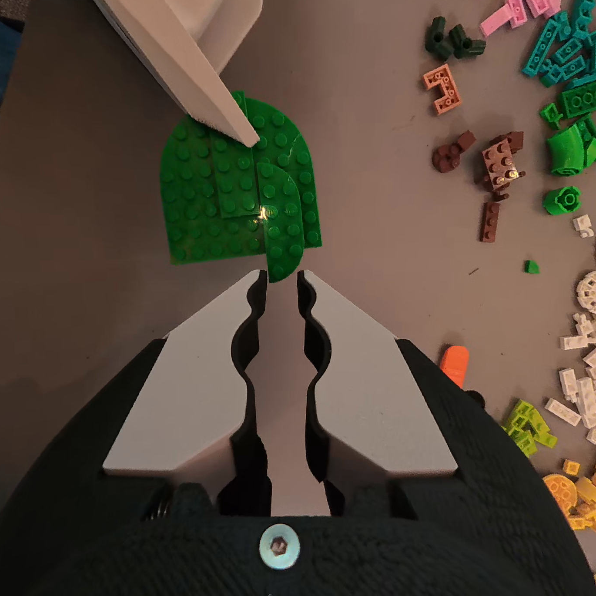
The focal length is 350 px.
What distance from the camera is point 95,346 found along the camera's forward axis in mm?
197

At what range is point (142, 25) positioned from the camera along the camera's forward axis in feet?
0.374

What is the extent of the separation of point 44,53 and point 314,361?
22.0 cm

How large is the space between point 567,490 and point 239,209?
0.277 meters

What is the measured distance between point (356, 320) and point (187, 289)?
0.426 feet

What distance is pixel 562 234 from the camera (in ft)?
0.774

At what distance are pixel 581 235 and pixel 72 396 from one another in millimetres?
332

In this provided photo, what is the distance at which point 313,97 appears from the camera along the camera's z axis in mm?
207

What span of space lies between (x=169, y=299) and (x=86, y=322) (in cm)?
4.8

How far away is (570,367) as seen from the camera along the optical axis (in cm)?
24.3

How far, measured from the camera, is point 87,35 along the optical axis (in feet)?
0.613

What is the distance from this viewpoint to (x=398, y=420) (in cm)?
7.4

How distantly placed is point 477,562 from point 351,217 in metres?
0.187

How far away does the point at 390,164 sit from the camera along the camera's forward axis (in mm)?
217

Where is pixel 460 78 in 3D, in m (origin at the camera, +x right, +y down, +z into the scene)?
(0.097, -0.132, 0.219)

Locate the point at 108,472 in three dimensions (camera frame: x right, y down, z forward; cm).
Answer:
(-3.5, 3.2, 6.2)

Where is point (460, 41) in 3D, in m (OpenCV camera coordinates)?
(0.093, -0.147, 0.209)

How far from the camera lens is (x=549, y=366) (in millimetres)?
241

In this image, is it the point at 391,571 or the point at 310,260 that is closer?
the point at 391,571
